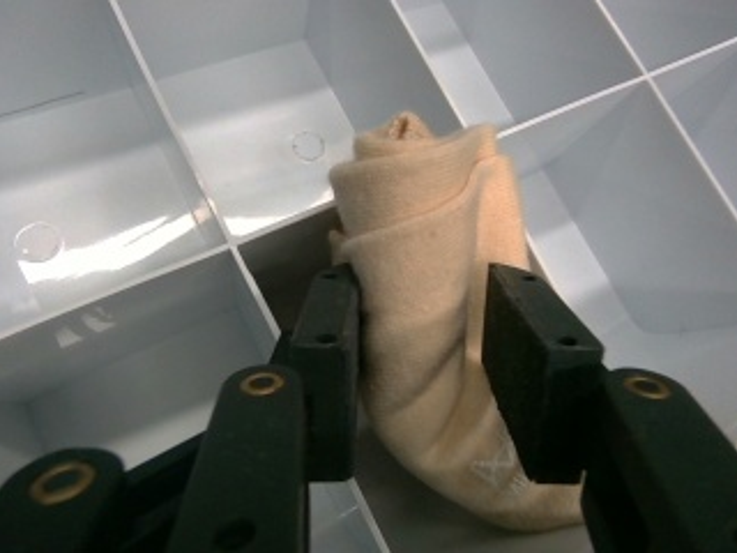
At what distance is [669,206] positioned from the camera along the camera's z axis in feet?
0.484

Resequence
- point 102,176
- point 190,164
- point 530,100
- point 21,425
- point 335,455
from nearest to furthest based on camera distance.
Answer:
point 335,455 < point 190,164 < point 21,425 < point 102,176 < point 530,100

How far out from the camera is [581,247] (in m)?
0.182

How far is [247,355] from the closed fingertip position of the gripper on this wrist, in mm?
59

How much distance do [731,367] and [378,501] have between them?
9.8cm

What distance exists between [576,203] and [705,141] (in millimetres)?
59

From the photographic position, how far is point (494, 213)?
9.2cm

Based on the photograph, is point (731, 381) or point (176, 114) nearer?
point (731, 381)

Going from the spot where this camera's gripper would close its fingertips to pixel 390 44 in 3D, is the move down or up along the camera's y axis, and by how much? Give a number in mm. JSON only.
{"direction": "up", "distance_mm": 69}

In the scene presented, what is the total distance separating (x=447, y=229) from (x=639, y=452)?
4.4cm

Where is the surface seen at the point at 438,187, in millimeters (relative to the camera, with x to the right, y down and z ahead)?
(12, -15, 83)

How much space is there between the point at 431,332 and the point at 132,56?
0.293ft

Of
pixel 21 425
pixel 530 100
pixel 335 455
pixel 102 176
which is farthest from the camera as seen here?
pixel 530 100

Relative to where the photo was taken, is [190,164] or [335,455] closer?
[335,455]

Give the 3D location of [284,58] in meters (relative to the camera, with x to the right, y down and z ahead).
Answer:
(-0.029, -0.076, 0.175)

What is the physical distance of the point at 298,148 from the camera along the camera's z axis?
0.548 ft

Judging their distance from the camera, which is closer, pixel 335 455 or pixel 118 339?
pixel 335 455

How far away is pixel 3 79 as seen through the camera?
0.442 ft

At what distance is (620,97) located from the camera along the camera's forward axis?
14.1 centimetres

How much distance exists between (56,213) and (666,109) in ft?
0.575

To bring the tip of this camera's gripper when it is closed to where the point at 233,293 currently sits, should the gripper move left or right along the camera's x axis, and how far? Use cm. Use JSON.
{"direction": "left", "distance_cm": 4.6}

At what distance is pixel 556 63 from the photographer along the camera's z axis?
0.163 meters

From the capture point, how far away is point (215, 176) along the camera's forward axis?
158 millimetres

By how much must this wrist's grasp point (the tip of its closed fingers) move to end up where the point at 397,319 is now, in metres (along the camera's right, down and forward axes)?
(-0.006, 0.000, -0.029)

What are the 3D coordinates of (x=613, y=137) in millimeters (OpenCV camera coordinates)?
(77, -44, 154)

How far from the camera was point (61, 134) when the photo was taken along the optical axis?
0.151 meters

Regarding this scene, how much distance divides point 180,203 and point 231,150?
0.079 feet
